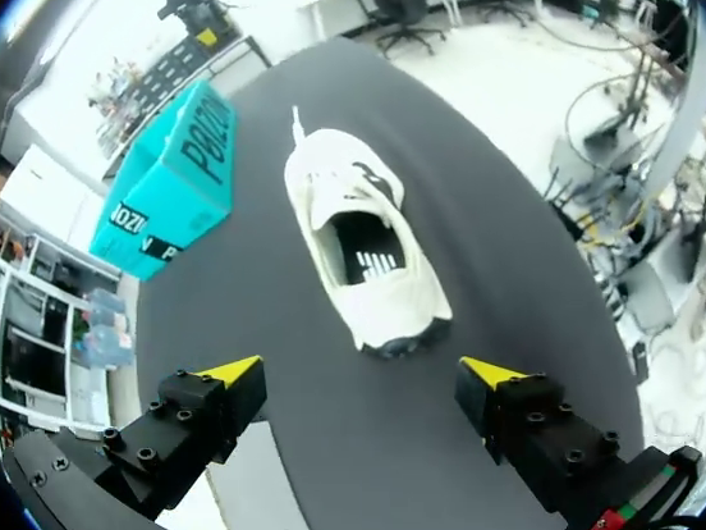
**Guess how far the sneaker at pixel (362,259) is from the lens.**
Roughly 24.8 centimeters.

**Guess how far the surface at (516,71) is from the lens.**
Roughly 130.9 centimeters.

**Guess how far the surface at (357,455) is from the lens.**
Roughly 21.1 centimeters.

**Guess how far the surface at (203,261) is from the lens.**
Roughly 39.5 centimeters.

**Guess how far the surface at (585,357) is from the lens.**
Roughly 16.6 centimeters.

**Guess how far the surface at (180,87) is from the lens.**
Roughly 177.7 centimeters.

